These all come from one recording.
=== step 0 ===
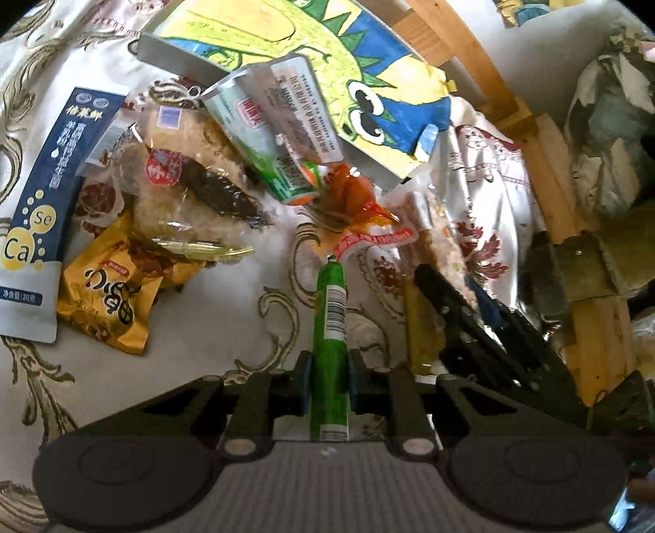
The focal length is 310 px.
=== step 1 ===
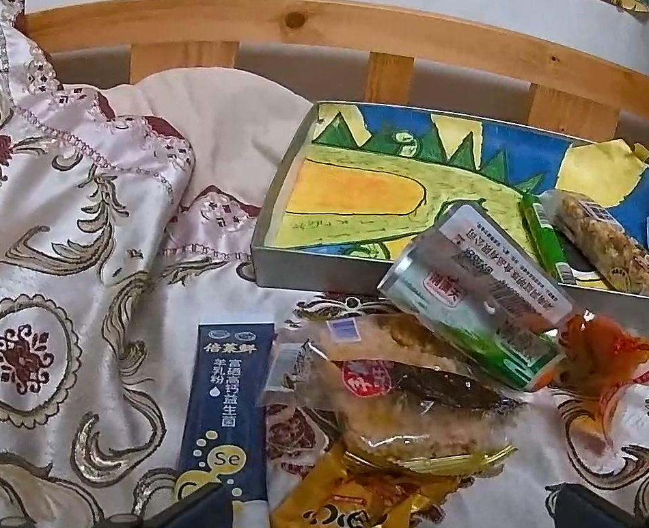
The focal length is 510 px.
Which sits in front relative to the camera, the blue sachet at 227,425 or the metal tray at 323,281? The blue sachet
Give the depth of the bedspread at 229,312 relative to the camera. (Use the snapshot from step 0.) 177 millimeters
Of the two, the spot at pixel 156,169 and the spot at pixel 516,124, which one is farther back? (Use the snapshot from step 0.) The spot at pixel 516,124
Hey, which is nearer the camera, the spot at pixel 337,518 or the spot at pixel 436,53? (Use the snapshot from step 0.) The spot at pixel 337,518
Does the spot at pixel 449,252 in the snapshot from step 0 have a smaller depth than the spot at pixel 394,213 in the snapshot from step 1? Yes
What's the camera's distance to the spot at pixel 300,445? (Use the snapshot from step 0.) 60 millimeters
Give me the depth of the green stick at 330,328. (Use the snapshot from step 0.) 150 millimeters
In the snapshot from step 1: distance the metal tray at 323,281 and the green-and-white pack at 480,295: 115 millimeters
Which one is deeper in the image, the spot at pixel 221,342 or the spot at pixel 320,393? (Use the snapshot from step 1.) The spot at pixel 221,342
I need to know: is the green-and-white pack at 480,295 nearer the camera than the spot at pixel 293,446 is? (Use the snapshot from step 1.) No
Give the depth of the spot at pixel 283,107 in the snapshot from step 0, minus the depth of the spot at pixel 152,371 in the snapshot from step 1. -83 millimeters
